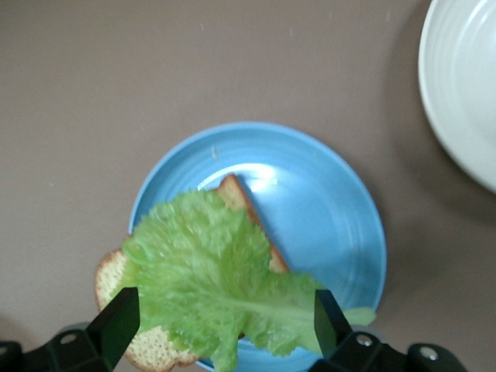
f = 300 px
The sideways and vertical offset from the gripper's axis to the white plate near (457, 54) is 6 in to the right and 6 in up.
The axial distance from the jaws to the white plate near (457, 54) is 2 in.
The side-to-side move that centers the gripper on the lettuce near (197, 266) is 1 in to the left.
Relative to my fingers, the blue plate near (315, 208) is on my right.
